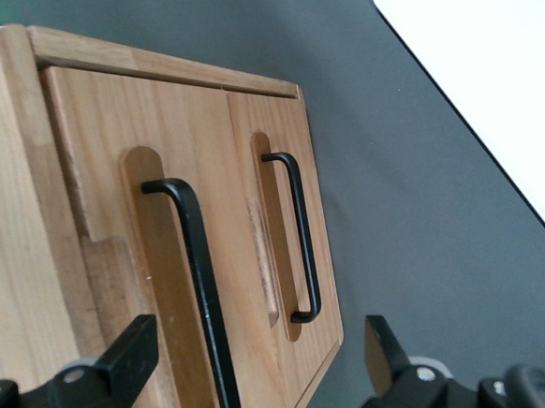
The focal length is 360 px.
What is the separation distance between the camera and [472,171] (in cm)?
37.7

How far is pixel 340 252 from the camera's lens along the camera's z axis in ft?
1.548

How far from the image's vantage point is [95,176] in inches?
7.52

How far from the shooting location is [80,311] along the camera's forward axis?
0.179 metres

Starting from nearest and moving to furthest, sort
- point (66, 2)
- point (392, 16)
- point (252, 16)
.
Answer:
point (392, 16) → point (252, 16) → point (66, 2)

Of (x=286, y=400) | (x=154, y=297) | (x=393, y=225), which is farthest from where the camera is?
(x=393, y=225)

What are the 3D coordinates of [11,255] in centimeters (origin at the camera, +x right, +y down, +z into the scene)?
(-13.5, 2.7, 18.8)

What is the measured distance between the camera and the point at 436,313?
1.400ft

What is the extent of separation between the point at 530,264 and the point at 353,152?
0.730 ft

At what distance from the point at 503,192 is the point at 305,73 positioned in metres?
0.260

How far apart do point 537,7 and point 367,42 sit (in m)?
0.157

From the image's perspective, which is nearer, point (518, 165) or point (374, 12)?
point (518, 165)

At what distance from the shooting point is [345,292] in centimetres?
48.1

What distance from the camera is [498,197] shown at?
1.214ft

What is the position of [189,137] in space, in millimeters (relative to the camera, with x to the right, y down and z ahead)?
(-59, -48, 259)

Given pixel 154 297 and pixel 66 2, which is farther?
pixel 66 2

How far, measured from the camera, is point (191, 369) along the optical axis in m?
0.229

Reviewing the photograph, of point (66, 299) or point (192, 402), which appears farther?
point (192, 402)

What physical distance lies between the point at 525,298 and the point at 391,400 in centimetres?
38.3

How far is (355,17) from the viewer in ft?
1.310

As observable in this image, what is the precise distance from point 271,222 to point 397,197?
0.550ft

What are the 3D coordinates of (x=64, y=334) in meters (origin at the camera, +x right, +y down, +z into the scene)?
(-0.103, 0.065, 0.180)

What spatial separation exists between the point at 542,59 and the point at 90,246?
0.405m
